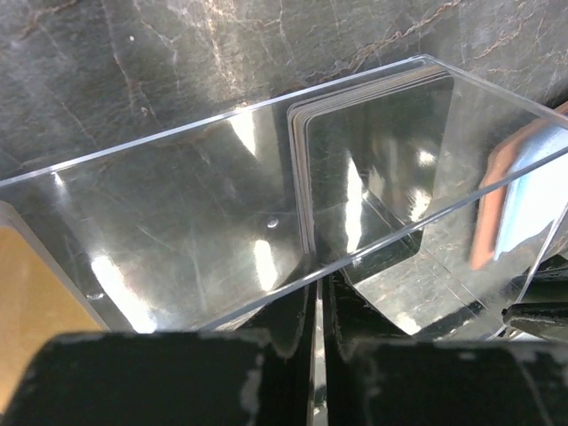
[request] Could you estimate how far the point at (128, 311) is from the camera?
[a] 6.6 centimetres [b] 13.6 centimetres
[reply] b
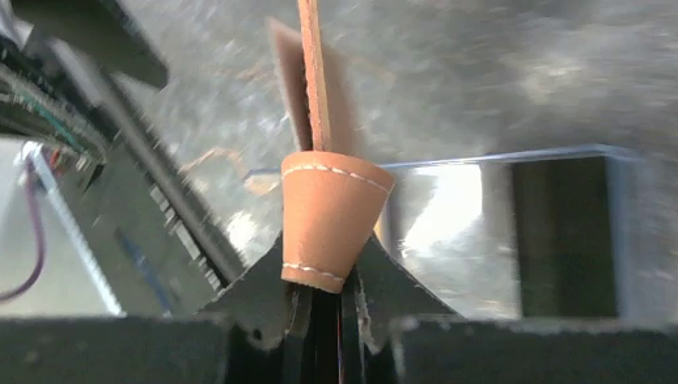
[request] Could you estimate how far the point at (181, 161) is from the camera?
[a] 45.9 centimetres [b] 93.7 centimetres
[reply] a
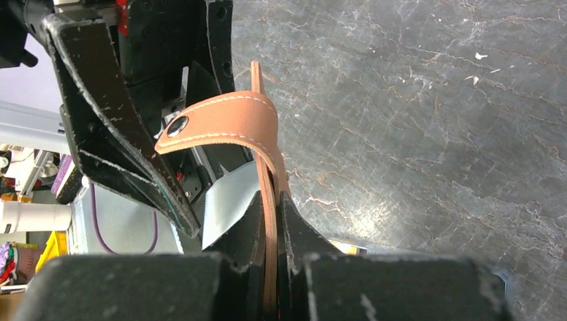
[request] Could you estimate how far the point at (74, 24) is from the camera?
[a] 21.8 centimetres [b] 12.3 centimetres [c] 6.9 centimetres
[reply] b
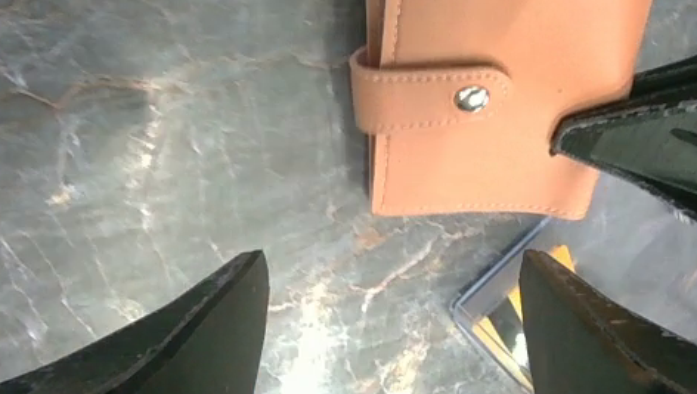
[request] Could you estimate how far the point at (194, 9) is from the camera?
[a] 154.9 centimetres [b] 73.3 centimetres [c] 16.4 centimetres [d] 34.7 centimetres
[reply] c
